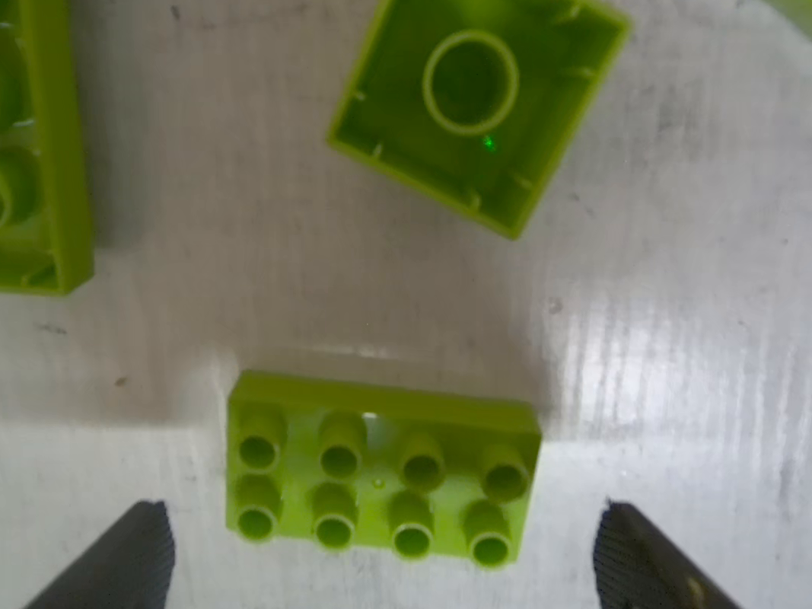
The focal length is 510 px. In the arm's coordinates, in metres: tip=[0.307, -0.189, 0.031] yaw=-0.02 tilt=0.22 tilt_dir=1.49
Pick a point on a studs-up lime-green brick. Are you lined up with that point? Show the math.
Studs-up lime-green brick: at (380, 469)
Where the gripper would land: (382, 497)
Offset right in the image ≈ 0.000 m
Offset up in the image ≈ 0.006 m
Image right, in the arm's axes = (cos(yaw), sin(yaw)) = (cos(-0.02), sin(-0.02)) = (1.000, -0.020)
Image up, in the arm's axes = (-sin(yaw), cos(yaw)) = (0.020, 1.000)
Move = offset right × image right + offset up × image up = 0.000 × (1.000, -0.020) + 0.006 × (0.020, 1.000) = (0.000, 0.006) m
Goal = tip + move = (0.307, -0.189) + (0.000, 0.006) = (0.307, -0.183) m
Length of the move = √(0.000² + 0.006²) = 0.006 m
Lined up (within 0.02 m)? 0.006 < 0.02, so yes
